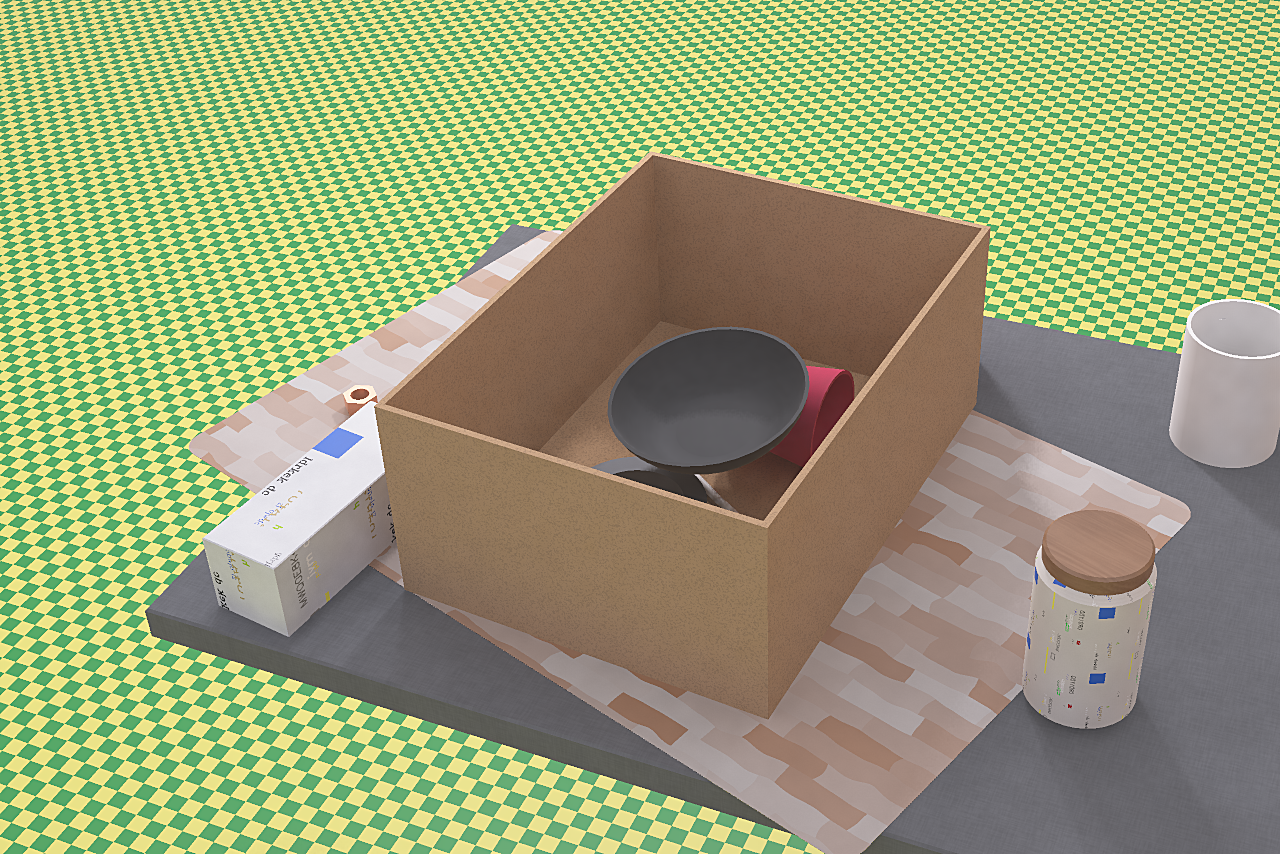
Estimate the camera's range to the box at (305, 530). I need it in meters. Answer in JSON.
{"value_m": 1.30}

Tell me how much more distant the bowl at (709, 399) is than the jar at (1089, 618). I need it in meters. Answer in JSON.
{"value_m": 0.27}

How far are the bowl at (709, 399) and the box at (305, 530) from each other, in meters? Answer in JSON.
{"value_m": 0.33}

